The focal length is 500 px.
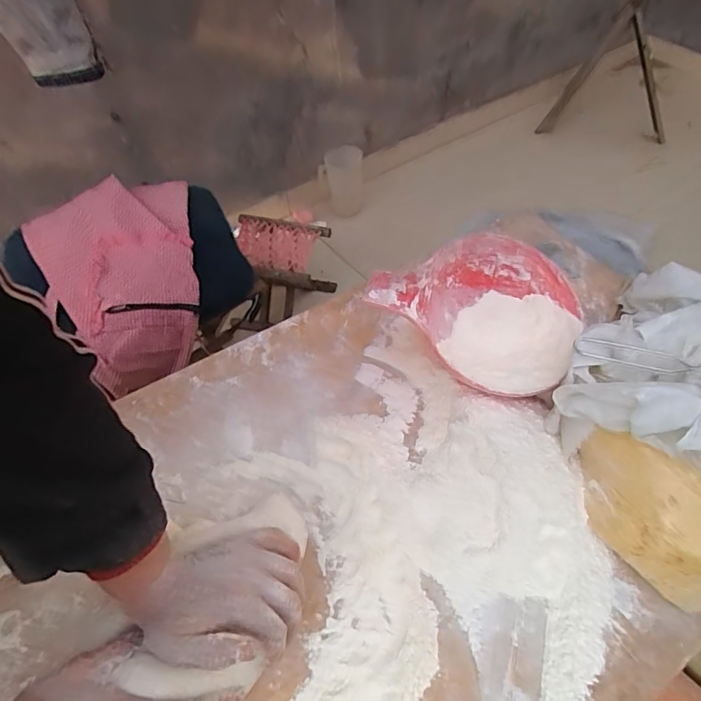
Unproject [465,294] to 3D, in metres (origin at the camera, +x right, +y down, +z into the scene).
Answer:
(0.136, -0.064, 0.570)

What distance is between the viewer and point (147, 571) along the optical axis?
373 mm

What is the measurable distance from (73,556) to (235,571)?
0.344ft

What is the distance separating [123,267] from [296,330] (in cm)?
42.7

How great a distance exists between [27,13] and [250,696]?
719 millimetres

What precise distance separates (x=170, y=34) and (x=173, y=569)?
96.6 cm

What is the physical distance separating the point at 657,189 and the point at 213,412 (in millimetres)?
1518

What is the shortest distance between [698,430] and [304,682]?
1.217ft

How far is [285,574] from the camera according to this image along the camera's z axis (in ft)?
1.273

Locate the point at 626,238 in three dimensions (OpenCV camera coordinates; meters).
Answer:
(0.569, -0.230, 0.973)

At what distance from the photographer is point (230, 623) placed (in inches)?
13.56

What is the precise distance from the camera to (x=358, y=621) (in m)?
0.420

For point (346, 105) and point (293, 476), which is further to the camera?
point (346, 105)

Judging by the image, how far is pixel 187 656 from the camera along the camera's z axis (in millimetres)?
333

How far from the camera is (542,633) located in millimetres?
399

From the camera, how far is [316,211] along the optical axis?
139.3cm

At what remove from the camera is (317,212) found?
1.395m

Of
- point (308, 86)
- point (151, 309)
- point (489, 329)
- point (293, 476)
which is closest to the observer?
point (293, 476)

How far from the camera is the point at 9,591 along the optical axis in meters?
0.453

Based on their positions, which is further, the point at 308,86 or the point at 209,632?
the point at 308,86

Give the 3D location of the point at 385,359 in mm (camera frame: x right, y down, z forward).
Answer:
(43, 12, 575)

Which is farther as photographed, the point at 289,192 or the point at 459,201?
the point at 459,201

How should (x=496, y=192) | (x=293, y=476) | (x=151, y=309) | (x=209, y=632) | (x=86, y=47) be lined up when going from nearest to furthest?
(x=209, y=632) → (x=293, y=476) → (x=86, y=47) → (x=151, y=309) → (x=496, y=192)
